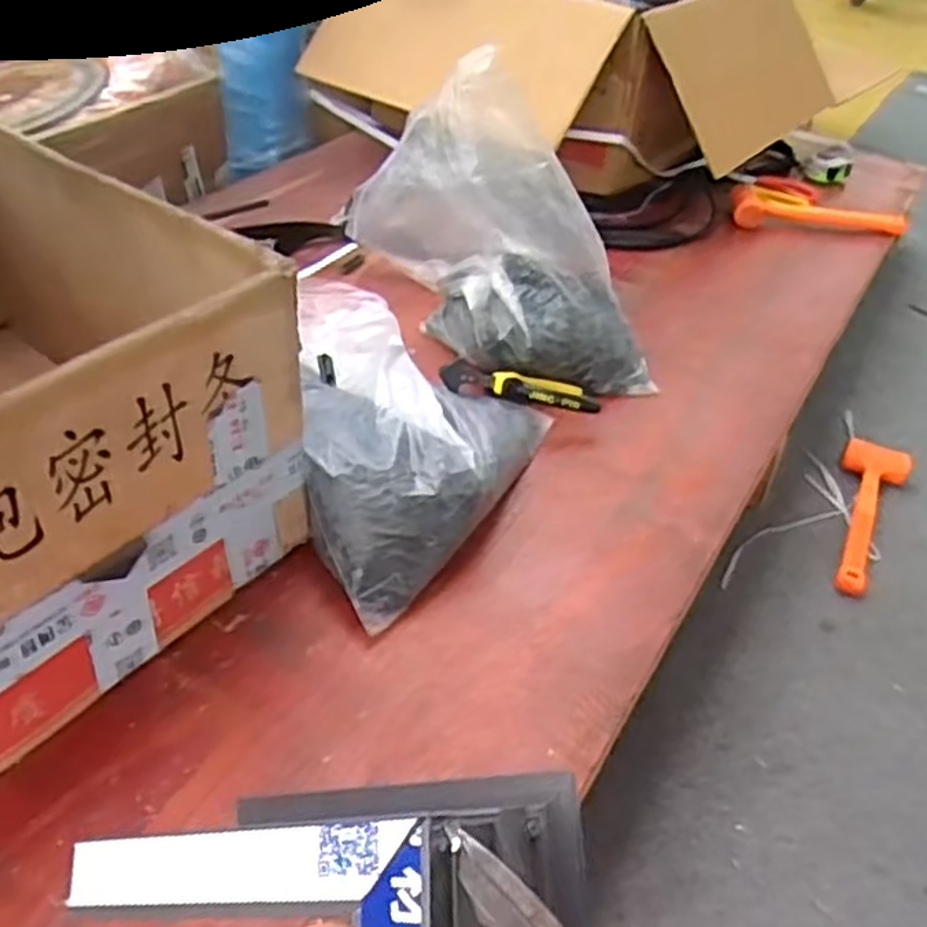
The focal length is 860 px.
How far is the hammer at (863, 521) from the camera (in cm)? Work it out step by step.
Edges: (886, 446), (837, 591)
True size parallel to the image plane ≈ 19.1 cm
Apparent size = √((886 - 837)² + (591 - 446)²) = 153 px
Depth = focal length × true size / apparent size = 860 × 19.1 / 153 = 107.4 cm
